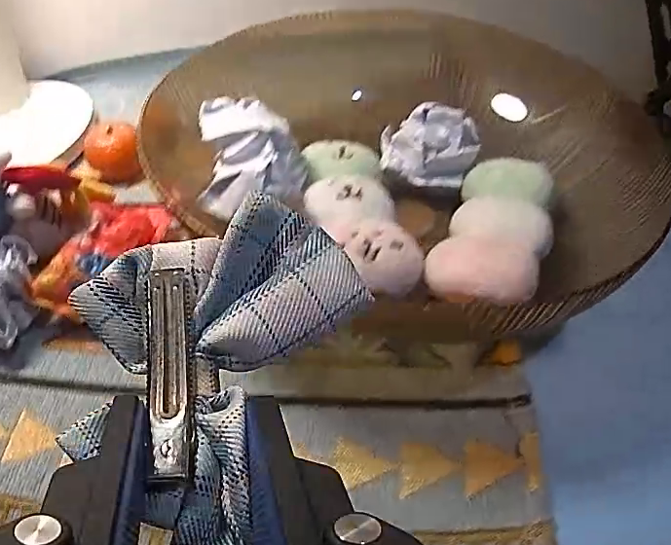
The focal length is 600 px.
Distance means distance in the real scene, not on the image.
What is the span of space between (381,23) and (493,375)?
0.798ft

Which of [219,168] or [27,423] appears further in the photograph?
[219,168]

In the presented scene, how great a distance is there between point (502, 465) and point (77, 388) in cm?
18.5

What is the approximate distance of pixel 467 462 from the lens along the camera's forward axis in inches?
9.13

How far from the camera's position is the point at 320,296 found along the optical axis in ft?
0.45

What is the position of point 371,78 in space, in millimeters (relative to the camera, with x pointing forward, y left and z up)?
(393, -28, 130)

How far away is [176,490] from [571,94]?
0.33 meters

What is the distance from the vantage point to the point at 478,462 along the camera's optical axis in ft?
0.76

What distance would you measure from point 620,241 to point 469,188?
0.322 feet

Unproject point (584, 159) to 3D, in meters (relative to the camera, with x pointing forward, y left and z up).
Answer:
(0.323, -0.147, 0.063)

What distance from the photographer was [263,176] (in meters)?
0.28

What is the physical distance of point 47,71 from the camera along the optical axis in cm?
44.2

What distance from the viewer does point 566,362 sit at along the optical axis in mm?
271

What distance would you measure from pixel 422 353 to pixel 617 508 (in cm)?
11.5

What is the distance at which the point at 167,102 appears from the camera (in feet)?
0.98

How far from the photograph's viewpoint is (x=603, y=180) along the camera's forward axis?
304 mm

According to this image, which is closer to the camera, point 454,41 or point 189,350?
point 189,350

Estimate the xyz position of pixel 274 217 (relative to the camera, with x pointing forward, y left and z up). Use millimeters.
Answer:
(138, 14, 13)

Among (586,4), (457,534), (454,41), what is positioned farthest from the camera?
(586,4)

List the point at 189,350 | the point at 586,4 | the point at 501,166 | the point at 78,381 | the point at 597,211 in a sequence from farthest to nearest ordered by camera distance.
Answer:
the point at 586,4, the point at 501,166, the point at 597,211, the point at 78,381, the point at 189,350

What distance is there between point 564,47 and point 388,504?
0.39m

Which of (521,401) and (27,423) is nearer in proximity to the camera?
(27,423)

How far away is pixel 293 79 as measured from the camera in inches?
14.73
